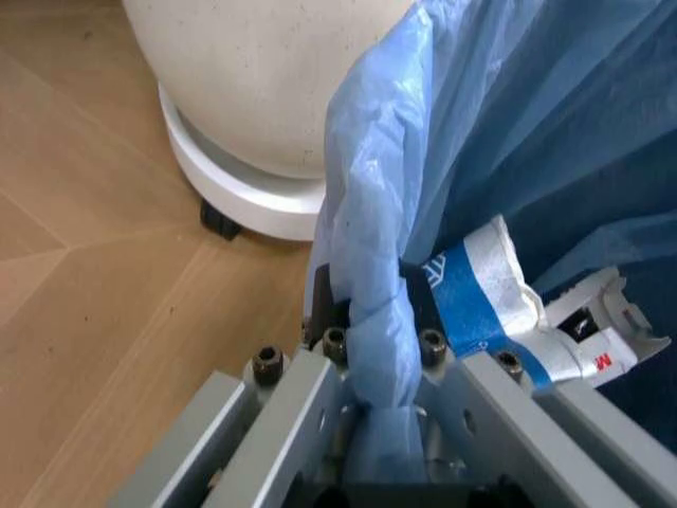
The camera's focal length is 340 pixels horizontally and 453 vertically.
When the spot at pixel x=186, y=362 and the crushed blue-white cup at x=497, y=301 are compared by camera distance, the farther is the spot at pixel x=186, y=362.
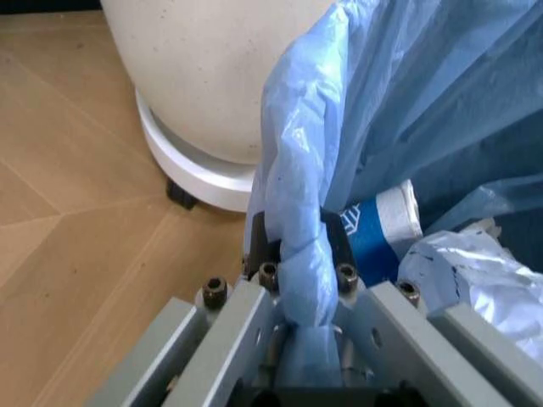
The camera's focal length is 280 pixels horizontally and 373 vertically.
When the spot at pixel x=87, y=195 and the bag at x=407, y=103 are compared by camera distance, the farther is the spot at pixel x=87, y=195.
